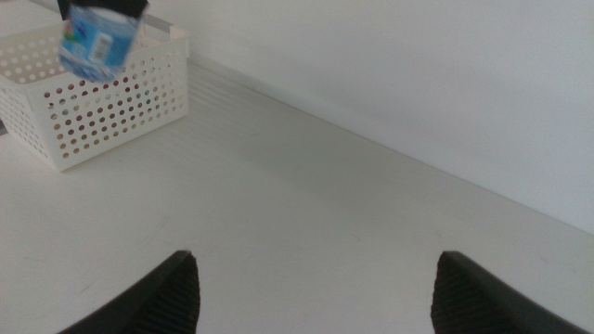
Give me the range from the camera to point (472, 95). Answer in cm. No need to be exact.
56
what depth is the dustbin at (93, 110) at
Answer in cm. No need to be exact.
58
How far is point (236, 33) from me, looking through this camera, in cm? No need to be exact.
79
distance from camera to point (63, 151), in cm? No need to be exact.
57
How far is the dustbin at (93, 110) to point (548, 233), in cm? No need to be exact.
63
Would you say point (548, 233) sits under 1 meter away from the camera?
Yes
